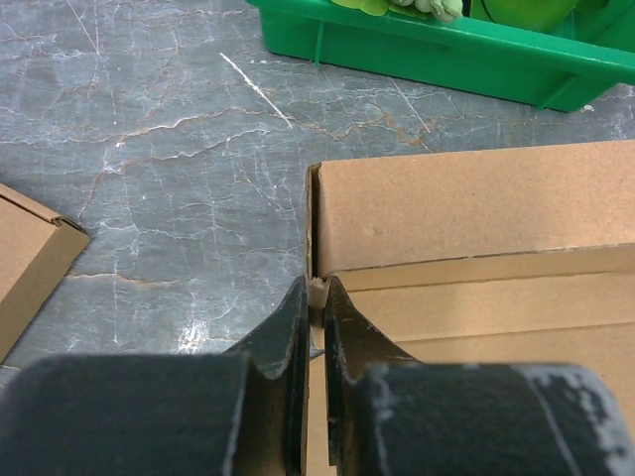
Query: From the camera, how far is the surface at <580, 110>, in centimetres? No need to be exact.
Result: Approximately 27 cm
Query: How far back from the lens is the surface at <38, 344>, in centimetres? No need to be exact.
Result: Approximately 19 cm
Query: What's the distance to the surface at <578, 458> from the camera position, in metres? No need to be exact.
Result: Approximately 0.03 m
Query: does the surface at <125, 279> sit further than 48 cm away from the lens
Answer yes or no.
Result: No
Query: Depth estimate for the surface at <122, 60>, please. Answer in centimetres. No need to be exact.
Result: Approximately 24 cm
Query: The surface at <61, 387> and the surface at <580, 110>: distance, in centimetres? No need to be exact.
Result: Approximately 33 cm
